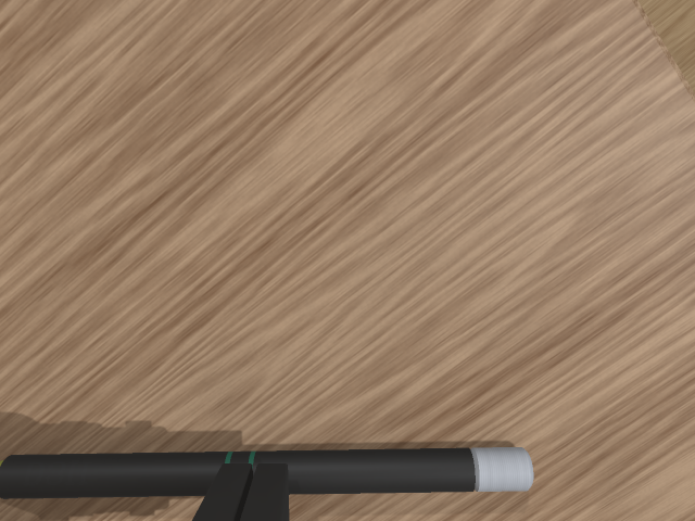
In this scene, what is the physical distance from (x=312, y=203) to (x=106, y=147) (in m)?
0.046

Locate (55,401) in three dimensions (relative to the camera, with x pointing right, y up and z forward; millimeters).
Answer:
(-72, -34, 129)

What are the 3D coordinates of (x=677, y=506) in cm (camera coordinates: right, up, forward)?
(8.7, -6.5, 13.8)

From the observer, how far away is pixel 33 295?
122mm

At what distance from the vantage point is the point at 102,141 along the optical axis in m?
0.113

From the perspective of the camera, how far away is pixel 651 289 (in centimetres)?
12.3

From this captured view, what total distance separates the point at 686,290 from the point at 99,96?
5.45 inches

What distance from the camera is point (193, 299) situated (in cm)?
12.3

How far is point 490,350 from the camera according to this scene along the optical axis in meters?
0.126

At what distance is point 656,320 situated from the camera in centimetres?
12.5

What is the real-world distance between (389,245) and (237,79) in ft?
0.159

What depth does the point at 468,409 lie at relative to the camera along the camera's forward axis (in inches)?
5.14

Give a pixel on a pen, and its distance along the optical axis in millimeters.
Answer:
[302, 472], 124 millimeters

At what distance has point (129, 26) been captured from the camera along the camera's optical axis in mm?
107

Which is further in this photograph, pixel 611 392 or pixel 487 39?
pixel 611 392
